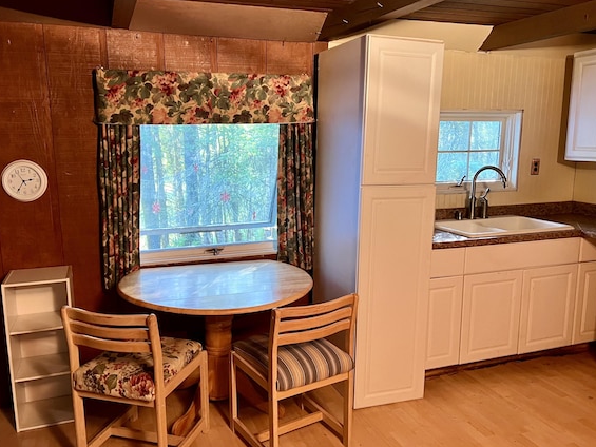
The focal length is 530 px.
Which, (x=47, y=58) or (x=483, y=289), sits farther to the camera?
(x=483, y=289)

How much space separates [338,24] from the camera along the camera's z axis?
2.79 m

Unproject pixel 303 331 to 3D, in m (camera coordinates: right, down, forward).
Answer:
(0.02, 0.47, 2.28)

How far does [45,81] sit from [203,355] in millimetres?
1541

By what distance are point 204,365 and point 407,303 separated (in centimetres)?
109

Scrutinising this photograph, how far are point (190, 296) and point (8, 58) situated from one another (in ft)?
4.71

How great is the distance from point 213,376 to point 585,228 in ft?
7.85

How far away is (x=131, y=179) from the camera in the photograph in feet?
8.93

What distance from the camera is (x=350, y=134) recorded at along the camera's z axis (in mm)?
2649

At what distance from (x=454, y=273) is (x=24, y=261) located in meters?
2.28

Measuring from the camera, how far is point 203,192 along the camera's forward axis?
2.99 m

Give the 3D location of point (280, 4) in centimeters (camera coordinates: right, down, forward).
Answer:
(-9, -112, 271)

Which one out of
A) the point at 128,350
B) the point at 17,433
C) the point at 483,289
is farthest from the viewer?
the point at 483,289

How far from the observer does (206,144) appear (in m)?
2.92

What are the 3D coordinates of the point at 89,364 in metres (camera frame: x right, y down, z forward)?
(-0.90, 0.60, 2.24)

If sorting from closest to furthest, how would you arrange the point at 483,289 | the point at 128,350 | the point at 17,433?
the point at 128,350
the point at 17,433
the point at 483,289

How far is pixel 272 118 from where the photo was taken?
2.91 metres

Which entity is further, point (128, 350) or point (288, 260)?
point (288, 260)

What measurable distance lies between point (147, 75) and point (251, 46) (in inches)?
23.4

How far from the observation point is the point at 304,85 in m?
2.94

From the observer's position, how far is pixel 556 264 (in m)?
3.20

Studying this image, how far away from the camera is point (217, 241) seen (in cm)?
310
